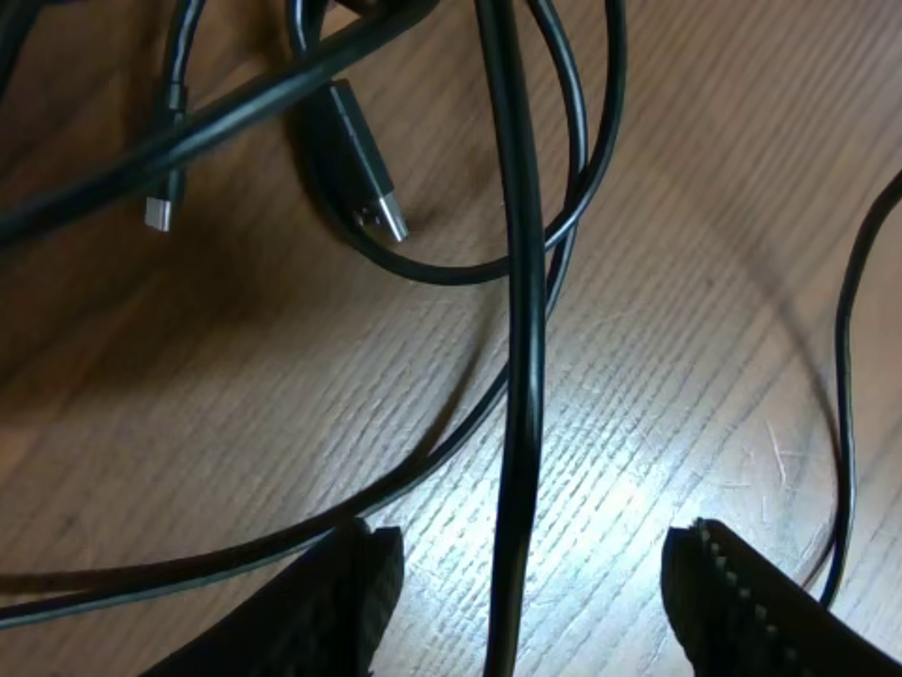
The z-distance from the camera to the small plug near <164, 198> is fourteen centimetres.
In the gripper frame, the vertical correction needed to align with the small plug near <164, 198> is four centimetres up.
